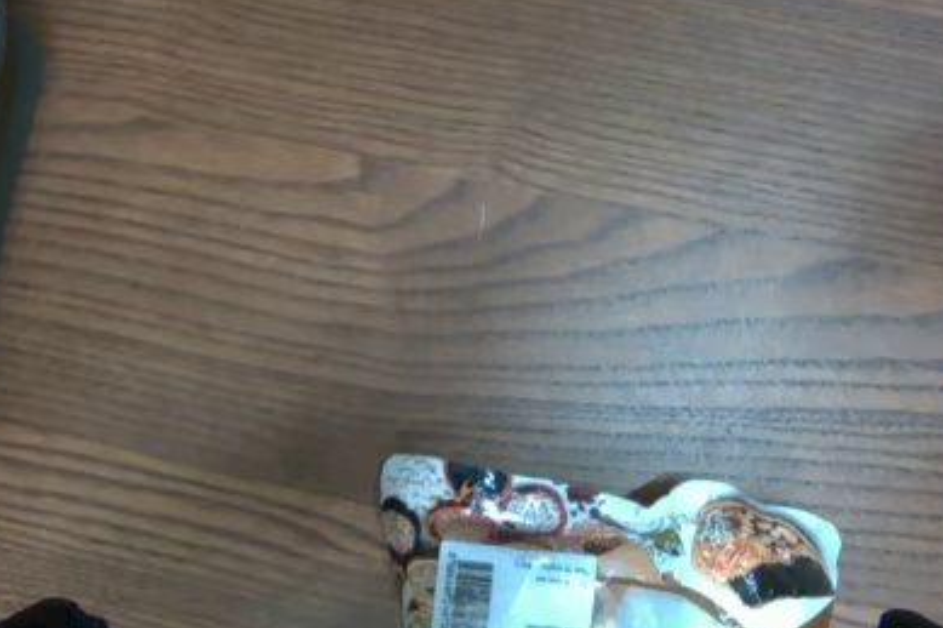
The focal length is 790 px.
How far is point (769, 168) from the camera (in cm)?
28.1
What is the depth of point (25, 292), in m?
0.289
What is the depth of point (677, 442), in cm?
27.6
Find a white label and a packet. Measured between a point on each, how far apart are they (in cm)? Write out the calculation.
White label: at (512, 595), depth ~ 24.2 cm
Packet: at (614, 619), depth ~ 24.8 cm
Difference across the image ~ 3.4 cm
Depth difference = 24.8 - 24.2 = 0.6 cm
Distance = sqrt(difference across the image**2 + depth difference**2) = sqrt(3.4**2 + 0.6**2) = 3.5 cm
